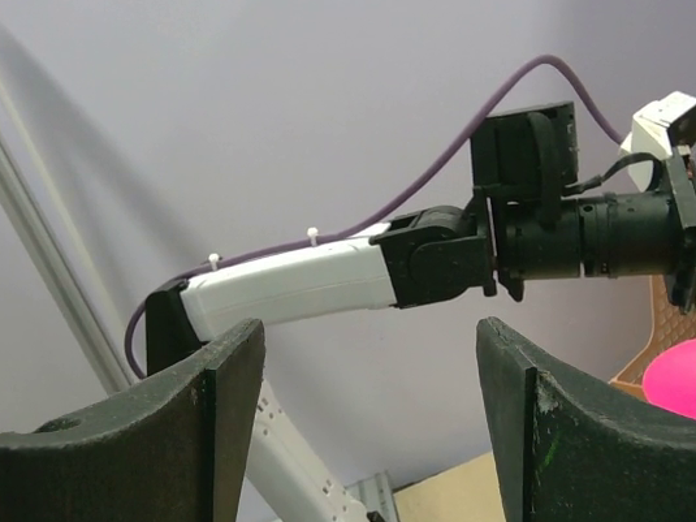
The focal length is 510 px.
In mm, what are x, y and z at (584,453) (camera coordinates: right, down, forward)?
(35, 28, 72)

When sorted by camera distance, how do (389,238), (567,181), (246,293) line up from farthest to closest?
(246,293), (389,238), (567,181)

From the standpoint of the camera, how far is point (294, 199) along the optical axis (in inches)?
30.27

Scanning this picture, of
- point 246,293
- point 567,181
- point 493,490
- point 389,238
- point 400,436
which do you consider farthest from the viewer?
point 400,436

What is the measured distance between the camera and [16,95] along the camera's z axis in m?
0.747

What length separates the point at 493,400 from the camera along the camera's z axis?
12.8 cm

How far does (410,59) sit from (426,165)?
0.153 metres

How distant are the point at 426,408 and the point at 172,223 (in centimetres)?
48.7

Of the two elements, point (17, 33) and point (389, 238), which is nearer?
point (389, 238)

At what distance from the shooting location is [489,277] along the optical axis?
0.343 metres

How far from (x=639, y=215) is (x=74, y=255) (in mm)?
730

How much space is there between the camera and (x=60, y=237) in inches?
28.82

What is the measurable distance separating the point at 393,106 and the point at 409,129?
4.0 cm

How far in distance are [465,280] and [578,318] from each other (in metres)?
0.541

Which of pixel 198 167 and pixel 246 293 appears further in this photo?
pixel 198 167

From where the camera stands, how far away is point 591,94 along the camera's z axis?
2.446 ft

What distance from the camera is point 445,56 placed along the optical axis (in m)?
0.734

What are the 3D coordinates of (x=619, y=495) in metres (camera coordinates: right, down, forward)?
(0.034, 0.030, 0.061)

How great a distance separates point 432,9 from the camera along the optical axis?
28.47 inches

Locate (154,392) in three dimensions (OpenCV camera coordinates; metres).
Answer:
(-0.035, 0.024, 0.093)

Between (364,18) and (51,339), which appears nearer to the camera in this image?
(364,18)

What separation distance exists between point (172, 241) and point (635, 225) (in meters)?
0.645

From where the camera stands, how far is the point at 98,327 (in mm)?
723
